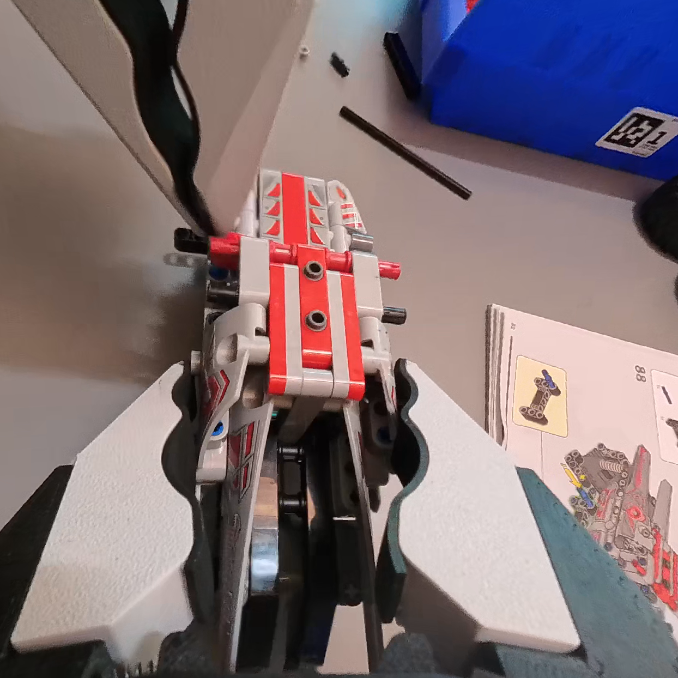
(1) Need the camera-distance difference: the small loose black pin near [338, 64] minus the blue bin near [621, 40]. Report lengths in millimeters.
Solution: 47 mm
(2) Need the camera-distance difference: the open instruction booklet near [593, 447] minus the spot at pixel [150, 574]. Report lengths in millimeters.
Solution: 174 mm
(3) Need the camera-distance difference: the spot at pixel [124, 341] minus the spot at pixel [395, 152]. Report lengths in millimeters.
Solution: -105 mm
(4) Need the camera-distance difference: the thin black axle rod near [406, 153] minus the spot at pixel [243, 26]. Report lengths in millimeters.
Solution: 208 mm
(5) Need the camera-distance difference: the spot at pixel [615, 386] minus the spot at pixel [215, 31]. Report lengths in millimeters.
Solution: 172 mm
